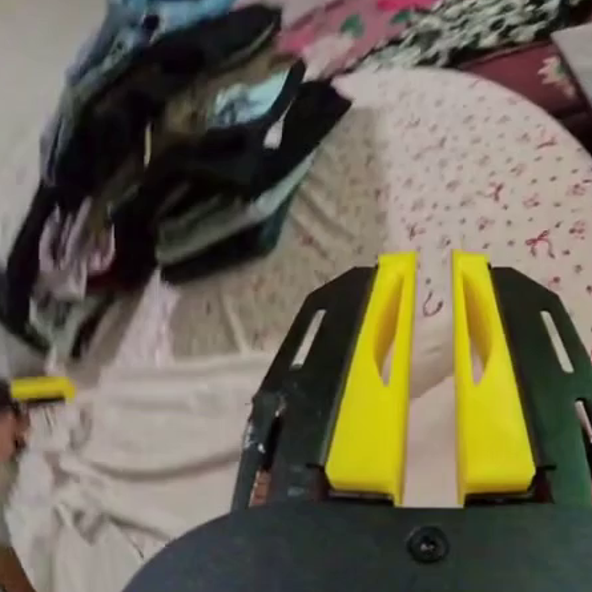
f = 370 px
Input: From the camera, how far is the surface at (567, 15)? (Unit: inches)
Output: 15.8in
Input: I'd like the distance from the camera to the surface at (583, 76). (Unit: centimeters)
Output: 24.8cm
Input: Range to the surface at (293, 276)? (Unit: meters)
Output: 0.410m
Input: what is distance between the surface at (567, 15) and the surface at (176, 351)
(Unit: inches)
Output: 32.3in
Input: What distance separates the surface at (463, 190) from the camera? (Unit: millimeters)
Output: 314mm
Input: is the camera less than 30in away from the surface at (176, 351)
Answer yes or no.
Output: Yes
